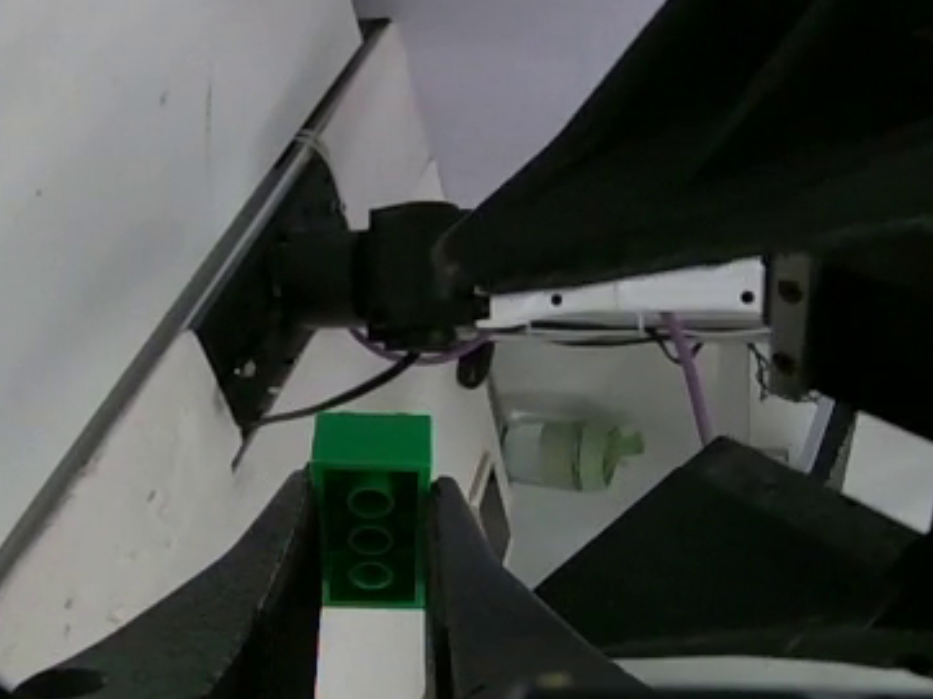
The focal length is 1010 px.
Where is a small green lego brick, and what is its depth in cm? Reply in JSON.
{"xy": [375, 460], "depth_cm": 13.1}
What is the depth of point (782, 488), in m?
0.22
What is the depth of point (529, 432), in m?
1.18
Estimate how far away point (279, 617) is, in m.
0.09
